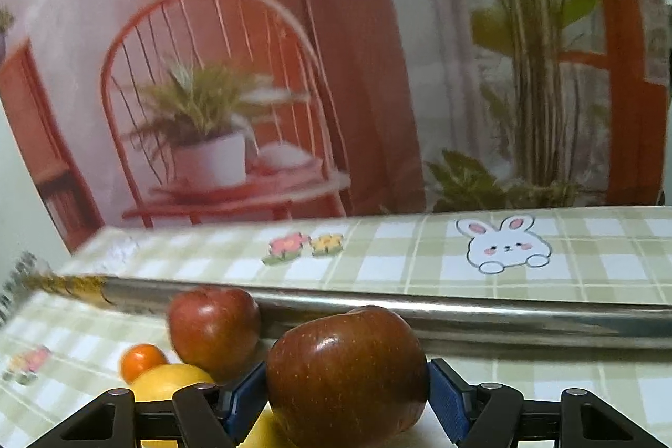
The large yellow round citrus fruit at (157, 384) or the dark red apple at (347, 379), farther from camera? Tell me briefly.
That's the large yellow round citrus fruit.
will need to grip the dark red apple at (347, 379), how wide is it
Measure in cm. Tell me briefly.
Somewhere near 5.6 cm.
